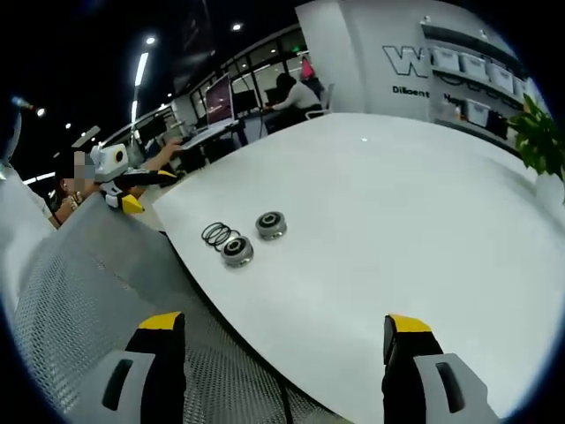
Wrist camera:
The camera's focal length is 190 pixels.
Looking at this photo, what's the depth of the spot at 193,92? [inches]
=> 153.8 inches
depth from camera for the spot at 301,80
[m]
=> 1.931 metres
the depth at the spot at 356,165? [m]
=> 0.373 metres
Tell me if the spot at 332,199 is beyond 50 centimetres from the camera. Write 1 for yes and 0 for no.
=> 0
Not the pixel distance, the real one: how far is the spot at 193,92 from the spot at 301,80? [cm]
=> 396.9 centimetres
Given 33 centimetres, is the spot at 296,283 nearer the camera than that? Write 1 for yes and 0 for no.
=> 1
